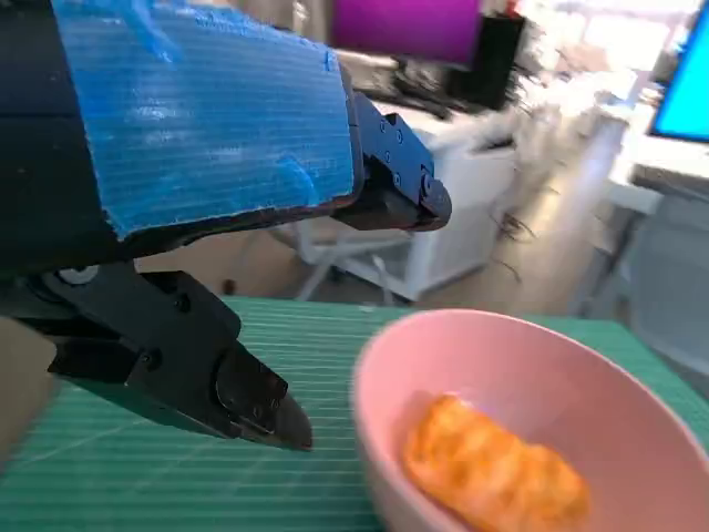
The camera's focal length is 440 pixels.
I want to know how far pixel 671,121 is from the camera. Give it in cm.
102.7 centimetres
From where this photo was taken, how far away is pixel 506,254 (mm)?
2159 millimetres
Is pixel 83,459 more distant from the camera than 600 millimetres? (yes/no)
no
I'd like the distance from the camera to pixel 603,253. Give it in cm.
111.3 centimetres
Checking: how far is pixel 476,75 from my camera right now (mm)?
1731 millimetres
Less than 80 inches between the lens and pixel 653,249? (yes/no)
yes
